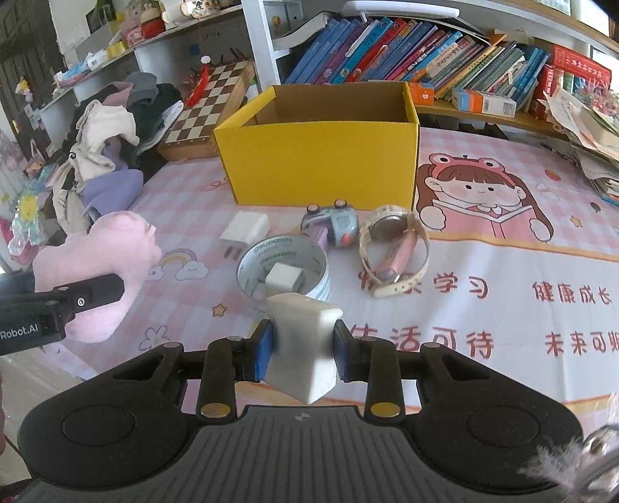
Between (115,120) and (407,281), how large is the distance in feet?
2.01

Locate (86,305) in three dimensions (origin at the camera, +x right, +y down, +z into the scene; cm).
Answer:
(-12.6, 2.8, 13.6)

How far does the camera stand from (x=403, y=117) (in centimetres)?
42.3

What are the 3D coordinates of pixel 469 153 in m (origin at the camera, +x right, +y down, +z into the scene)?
(0.301, -0.186, 0.427)

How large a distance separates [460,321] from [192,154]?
1.800 ft

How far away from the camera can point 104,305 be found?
0.15 metres

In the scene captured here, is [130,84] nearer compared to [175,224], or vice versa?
[175,224]

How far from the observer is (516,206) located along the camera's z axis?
0.32 metres

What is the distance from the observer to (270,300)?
139mm

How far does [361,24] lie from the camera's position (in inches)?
18.22

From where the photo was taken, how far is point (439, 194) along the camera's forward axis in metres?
0.36

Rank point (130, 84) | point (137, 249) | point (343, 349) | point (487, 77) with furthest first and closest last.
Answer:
point (130, 84) → point (487, 77) → point (137, 249) → point (343, 349)

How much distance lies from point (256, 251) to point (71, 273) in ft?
0.56

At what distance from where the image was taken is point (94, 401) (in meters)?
0.05

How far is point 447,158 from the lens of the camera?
0.42 metres

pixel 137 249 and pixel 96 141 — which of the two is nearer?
pixel 137 249

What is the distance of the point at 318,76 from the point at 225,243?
50.4 centimetres

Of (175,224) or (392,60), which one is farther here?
(392,60)

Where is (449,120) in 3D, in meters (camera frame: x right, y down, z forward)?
(0.335, -0.309, 0.534)

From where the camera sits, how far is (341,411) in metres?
0.06

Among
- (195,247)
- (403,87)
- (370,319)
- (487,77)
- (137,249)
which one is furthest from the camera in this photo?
(487,77)

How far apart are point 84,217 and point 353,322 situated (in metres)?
0.66

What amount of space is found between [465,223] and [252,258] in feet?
0.84
